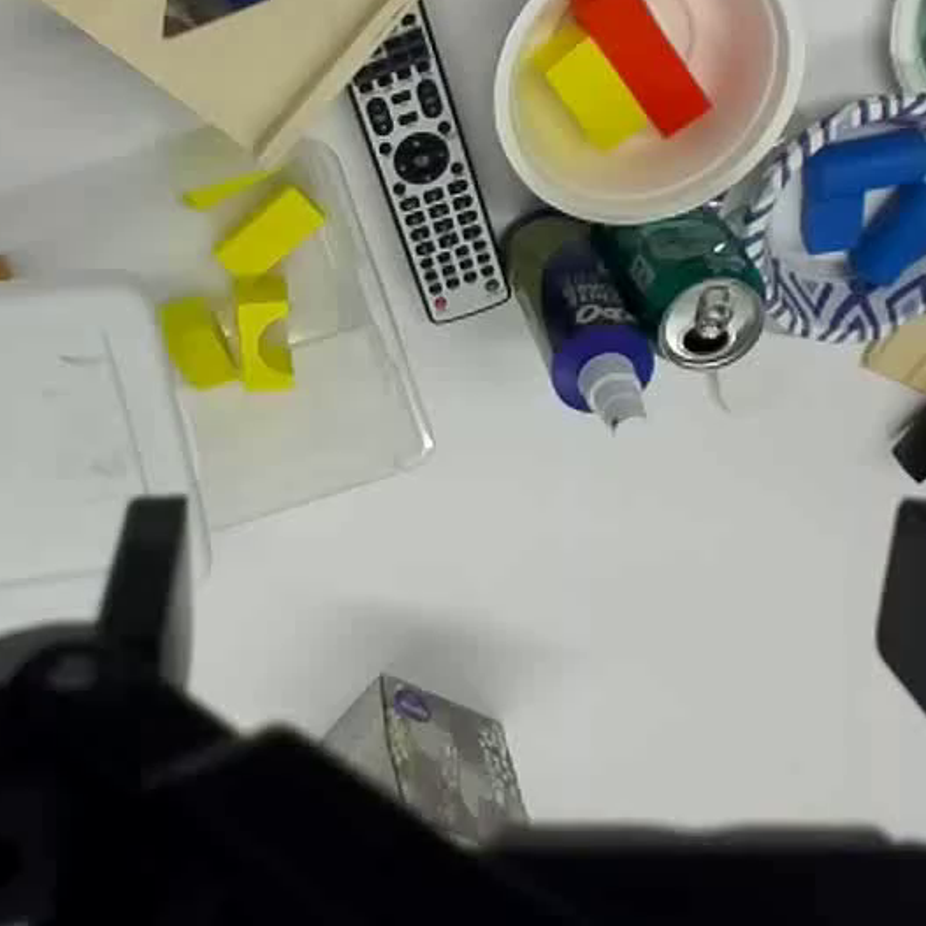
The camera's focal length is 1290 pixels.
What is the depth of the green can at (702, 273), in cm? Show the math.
True span ≈ 6.3 cm
Edge pixels: (635, 311), (744, 250)
Apparent span = √((744 − 635)² + (311 − 250)²) = 125 px
Depth = focal length × true span ÷ apparent span = 1290 × 6.3 ÷ 125 = 65.0 cm
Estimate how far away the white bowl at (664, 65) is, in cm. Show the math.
True span ≈ 15.2 cm
Edge pixels: (503, 146), (794, 1)
Apparent span = √((794 − 503)² + (146 − 1)²) = 325 px
Depth = focal length × true span ÷ apparent span = 1290 × 15.2 ÷ 325 = 60.3 cm
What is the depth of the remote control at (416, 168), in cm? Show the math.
True span ≈ 4.9 cm
Edge pixels: (379, 180), (466, 153)
Apparent span = √((466 − 379)² + (180 − 153)²) = 91 px
Depth = focal length × true span ÷ apparent span = 1290 × 4.9 ÷ 91 = 69.5 cm
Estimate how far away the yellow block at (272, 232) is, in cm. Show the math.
True span ≈ 5.9 cm
Edge pixels: (229, 271), (308, 200)
Apparent span = √((308 − 229)² + (271 − 200)²) = 106 px
Depth = focal length × true span ÷ apparent span = 1290 × 5.9 ÷ 106 = 71.8 cm
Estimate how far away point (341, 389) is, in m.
0.783
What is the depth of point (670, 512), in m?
0.854
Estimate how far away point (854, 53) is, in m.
0.694
